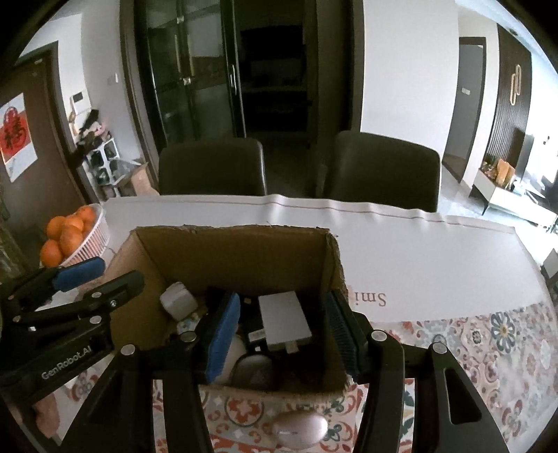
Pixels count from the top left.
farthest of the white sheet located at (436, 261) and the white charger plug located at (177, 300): the white sheet
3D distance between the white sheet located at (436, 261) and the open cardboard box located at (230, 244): 15 inches
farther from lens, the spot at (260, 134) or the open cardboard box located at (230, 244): the spot at (260, 134)
